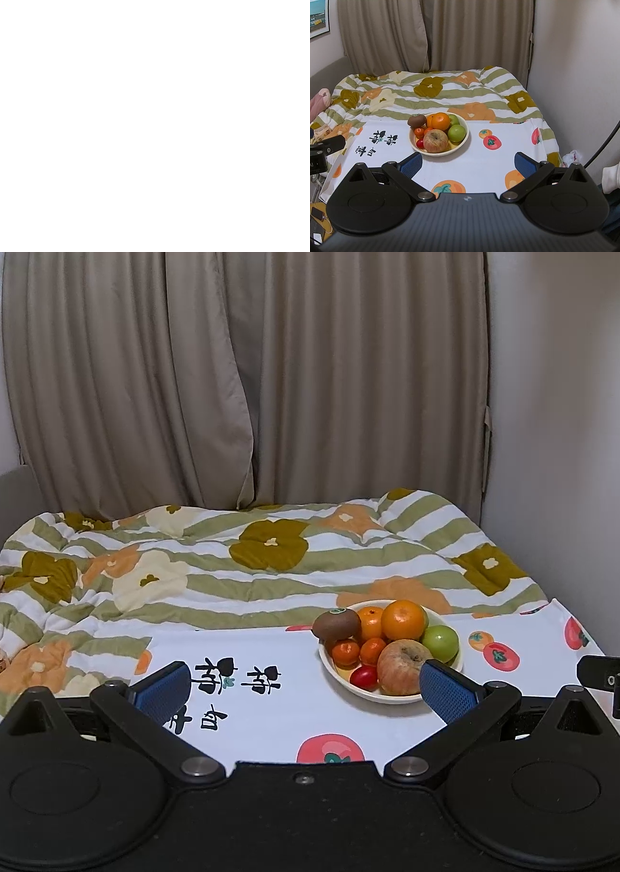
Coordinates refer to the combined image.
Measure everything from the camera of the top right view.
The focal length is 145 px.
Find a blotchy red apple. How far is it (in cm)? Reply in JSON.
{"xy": [435, 141], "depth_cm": 38.5}
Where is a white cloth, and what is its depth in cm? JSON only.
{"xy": [484, 161], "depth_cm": 41.0}
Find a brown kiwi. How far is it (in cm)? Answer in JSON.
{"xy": [416, 120], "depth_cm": 45.2}
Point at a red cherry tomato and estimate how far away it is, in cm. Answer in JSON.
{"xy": [420, 143], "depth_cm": 42.8}
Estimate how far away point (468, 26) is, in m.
1.177
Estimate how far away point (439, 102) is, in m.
0.977
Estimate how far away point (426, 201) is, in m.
0.055
